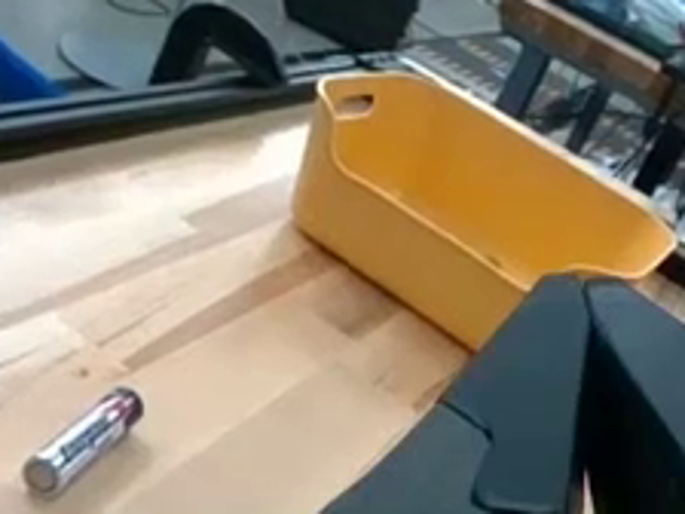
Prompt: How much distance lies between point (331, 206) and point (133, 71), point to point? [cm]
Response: 265.3

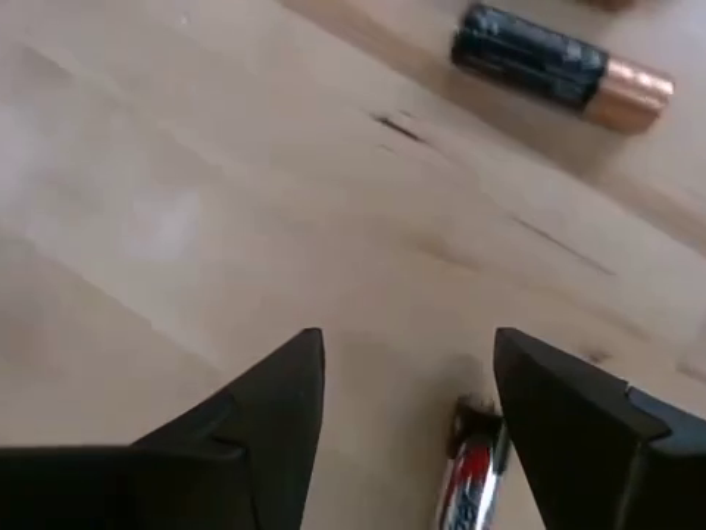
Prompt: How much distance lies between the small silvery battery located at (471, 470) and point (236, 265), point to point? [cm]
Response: 7.8

